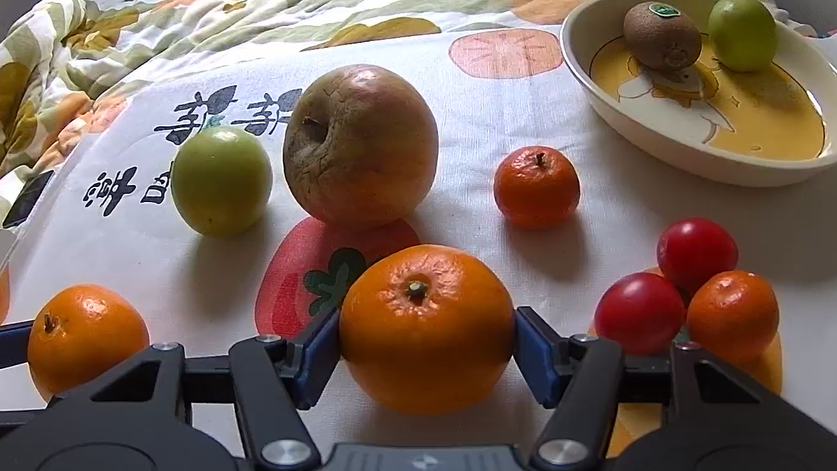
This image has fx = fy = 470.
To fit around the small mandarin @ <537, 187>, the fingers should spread 3.9 centimeters.
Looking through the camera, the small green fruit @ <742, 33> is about 24.2 centimeters away.
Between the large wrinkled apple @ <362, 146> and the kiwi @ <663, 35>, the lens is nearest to the large wrinkled apple.
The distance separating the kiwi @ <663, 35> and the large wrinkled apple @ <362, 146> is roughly 20.0 centimeters.
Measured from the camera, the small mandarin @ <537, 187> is 19.4 centimeters away.
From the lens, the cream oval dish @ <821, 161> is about 16.3 centimeters away.
